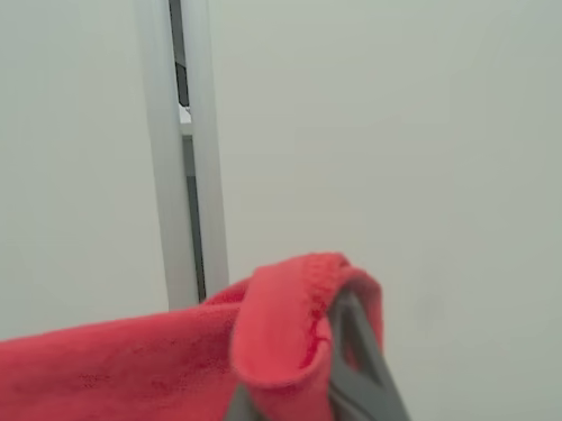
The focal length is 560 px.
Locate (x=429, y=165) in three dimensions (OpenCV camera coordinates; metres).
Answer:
(0.181, -0.054, 0.675)

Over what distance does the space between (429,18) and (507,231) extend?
10.66 inches

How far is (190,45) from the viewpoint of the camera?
69.0 centimetres

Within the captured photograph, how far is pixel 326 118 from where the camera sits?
0.682 meters

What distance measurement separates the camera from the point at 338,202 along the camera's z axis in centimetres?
68.8

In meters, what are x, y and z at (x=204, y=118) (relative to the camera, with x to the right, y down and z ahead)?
(-0.094, -0.112, 0.695)

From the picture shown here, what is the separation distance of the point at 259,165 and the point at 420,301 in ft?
0.867

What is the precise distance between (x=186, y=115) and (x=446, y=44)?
1.060 ft

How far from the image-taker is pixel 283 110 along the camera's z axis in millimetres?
686

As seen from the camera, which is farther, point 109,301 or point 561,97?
point 109,301

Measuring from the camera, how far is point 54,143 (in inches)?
28.13

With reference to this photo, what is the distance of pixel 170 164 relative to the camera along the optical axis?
0.704 meters

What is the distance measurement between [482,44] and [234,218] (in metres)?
0.361

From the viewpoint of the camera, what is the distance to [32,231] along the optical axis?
726 mm

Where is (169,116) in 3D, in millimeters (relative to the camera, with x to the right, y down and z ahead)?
(-137, -116, 700)

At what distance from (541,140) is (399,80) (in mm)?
184

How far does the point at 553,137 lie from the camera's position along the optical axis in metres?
0.660

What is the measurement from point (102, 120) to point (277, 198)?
0.238m

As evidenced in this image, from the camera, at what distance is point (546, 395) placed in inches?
26.95
